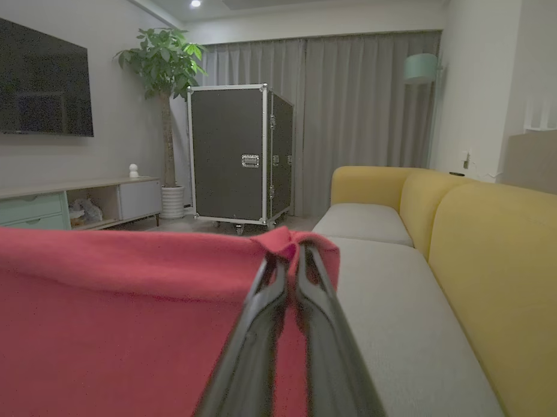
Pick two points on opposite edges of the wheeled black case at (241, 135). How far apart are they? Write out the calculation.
Physical size ≈ 117.7 cm
Edge pixels: (239, 85), (245, 223)
Size in the image = sqrt((245 - 239)^2 + (223 - 85)^2) = 138 px
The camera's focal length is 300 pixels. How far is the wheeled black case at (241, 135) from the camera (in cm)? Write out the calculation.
Distance from the camera = focal length * physical size / size in the image = 300 * 117.7 / 138 = 255.9 cm
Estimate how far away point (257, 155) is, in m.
2.54
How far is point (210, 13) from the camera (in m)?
3.39
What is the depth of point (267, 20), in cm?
336.6
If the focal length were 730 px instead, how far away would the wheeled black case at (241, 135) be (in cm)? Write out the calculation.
Distance from the camera = focal length * physical size / size in the image = 730 * 117.7 / 138 = 622.6 cm
